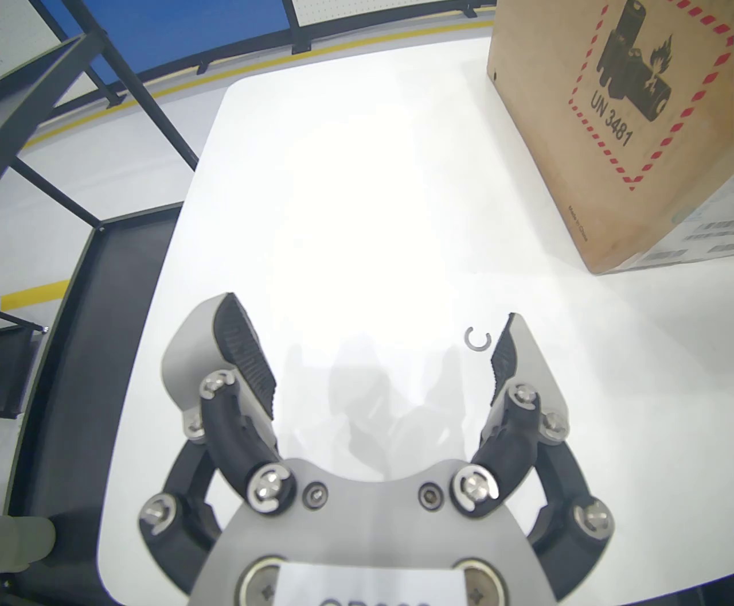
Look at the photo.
Query: distance from camera to the surface at 567,154? Use a full sentence.
Result: The surface at 567,154 has a depth from the camera of 20.6 cm.
Query: Give me the depth of the surface at 476,212. Use a full sentence.
Result: The distance from the camera to the surface at 476,212 is 24.4 cm.
Query: How far from the camera would you say the surface at 279,39 is? Use a full sentence.
Result: The image puts the surface at 279,39 at a depth of 178.1 cm.
Query: Pick the farther one: the surface at 386,442 or the surface at 265,44. Use a full sentence.
Result: In terms of distance to the camera, between the surface at 386,442 and the surface at 265,44 the larger belongs to the surface at 265,44.
Query: does the camera sit more than 30 cm from the surface at 144,445
Result: no
Query: please estimate depth for the surface at 444,350
Use a full sentence.
Result: The image puts the surface at 444,350 at a depth of 19.7 cm.
